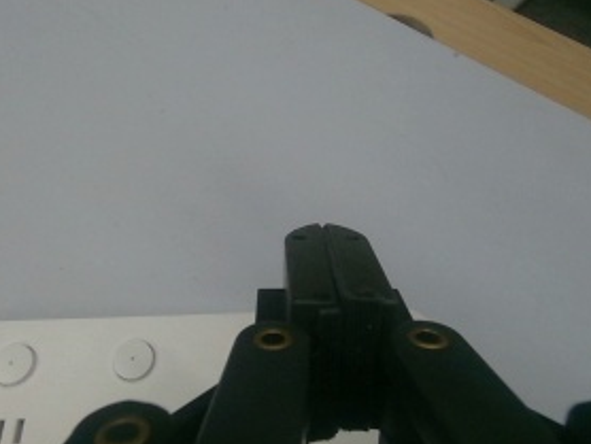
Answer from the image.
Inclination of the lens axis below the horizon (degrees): 59
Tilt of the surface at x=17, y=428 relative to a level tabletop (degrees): 0
